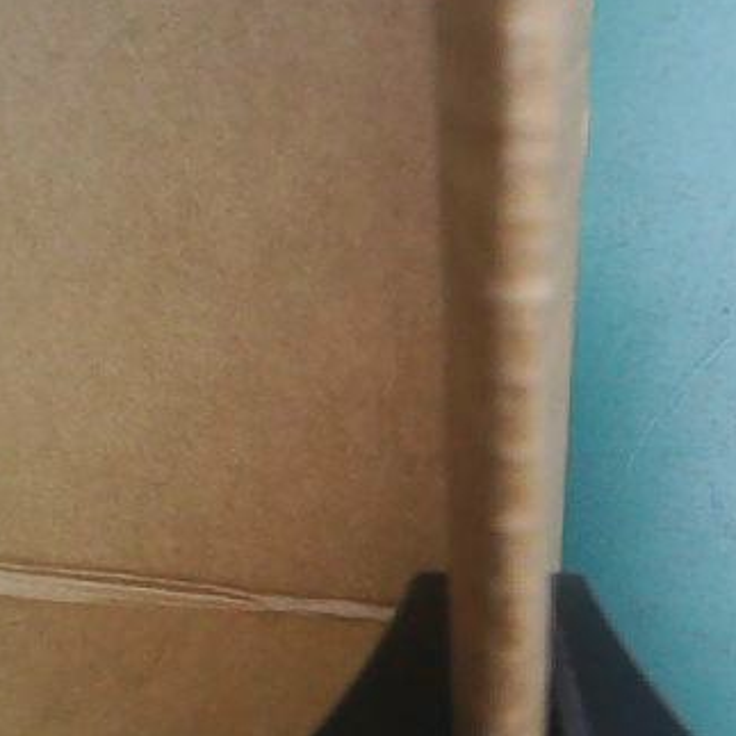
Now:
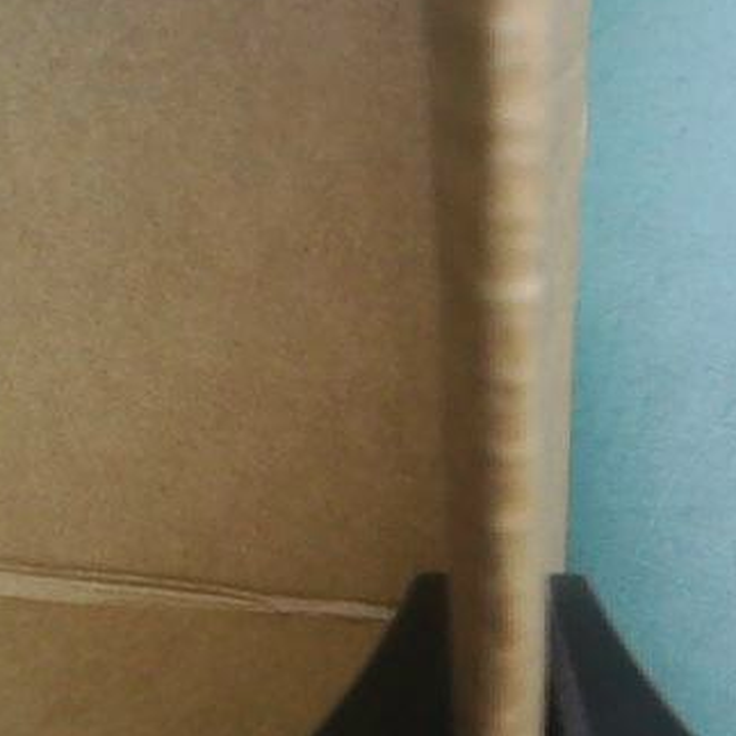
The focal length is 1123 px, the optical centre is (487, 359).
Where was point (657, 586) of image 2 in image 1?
[635, 524]
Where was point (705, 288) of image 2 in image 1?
[686, 227]
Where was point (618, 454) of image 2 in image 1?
[598, 394]
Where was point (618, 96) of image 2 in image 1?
[600, 33]
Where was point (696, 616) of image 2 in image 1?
[673, 553]
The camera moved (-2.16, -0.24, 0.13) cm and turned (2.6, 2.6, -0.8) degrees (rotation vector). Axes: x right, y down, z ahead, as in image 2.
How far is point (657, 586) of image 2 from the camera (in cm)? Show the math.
Same point in image 1: (635, 524)
Lens distortion: small
Corrected for the turn = (635, 524) rotated by (-2.6, -2.6, 0.8) degrees = (582, 577)
Parallax in x = 582 − 657 = -75 px
Pixels from centre = 582 − 487 = 95 px
Depth = (focal length × move right − pixels from centre × move ahead) ÷ parallax = (1123 × (-2.16) − 95 × 0.13) ÷ (-75) = (-2425.68 − 12.35) ÷ (-75) = -2438.03 ÷ (-75) = 32.5 cm
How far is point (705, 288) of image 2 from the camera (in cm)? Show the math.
Same point in image 1: (686, 227)
Lens distortion: small
Corrected for the turn = (686, 227) rotated by (-2.6, -2.6, 0.8) degrees = (635, 282)
Parallax in x = 635 − 705 = -70 px
Pixels from centre = 635 − 487 = 148 px
Depth = (focal length × move right − pixels from centre × move ahead) ÷ parallax = (1123 × (-2.16) − 148 × 0.13) ÷ (-70) = (-2425.68 − 19.24) ÷ (-70) = -2444.92 ÷ (-70) = 34.9 cm
